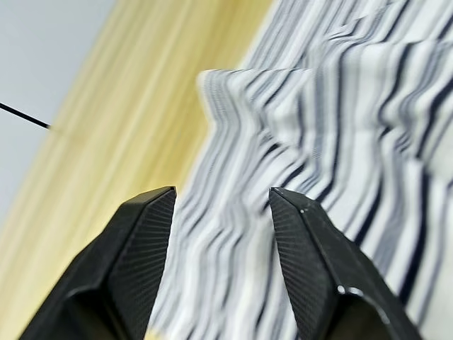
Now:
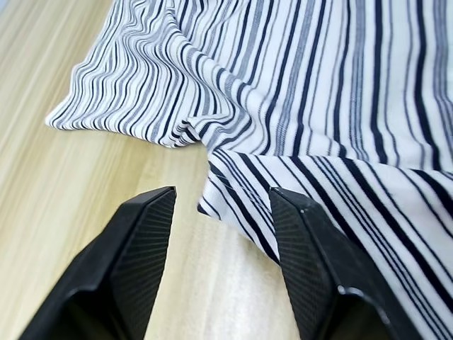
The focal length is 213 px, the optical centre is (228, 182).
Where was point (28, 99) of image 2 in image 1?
[123, 166]
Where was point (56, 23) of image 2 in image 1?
[161, 58]
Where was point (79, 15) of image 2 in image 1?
[190, 51]
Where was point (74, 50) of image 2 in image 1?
[183, 110]
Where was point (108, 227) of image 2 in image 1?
on the gripper
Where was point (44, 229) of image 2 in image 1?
out of view
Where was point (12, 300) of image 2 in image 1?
out of view
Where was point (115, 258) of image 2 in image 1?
on the gripper
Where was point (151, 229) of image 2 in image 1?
on the gripper
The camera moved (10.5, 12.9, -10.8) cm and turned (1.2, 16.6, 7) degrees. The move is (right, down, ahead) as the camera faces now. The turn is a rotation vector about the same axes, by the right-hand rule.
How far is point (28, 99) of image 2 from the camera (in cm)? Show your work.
In image 1: (123, 166)
Lens distortion: small
Without the rotation = (123, 166) rotated by (-1.2, -16.6, -7) degrees = (29, 188)
Parallax in y = 188 - 99 = 89 px
Pixels from centre = 188 - 182 = 6 px
Depth = (focal length * move down - pixels from centre * move ahead) / parallax = (213 * 12.9 - 6 * (-10.8)) / 89 = (2747.7 - (-64.8)) / 89 = 2812.5 / 89 = 31.6 cm
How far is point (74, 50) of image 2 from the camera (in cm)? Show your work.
In image 1: (183, 110)
Lens distortion: small
Without the rotation = (183, 110) rotated by (-1.2, -16.6, -7) degrees = (103, 117)
Parallax in y = 117 - 50 = 67 px
Pixels from centre = 117 - 182 = -65 px
Depth = (focal length * move down - pixels from centre * move ahead) / parallax = (213 * 12.9 - (-65) * (-10.8)) / 67 = (2747.7 - 702) / 67 = 2045.7 / 67 = 30.5 cm
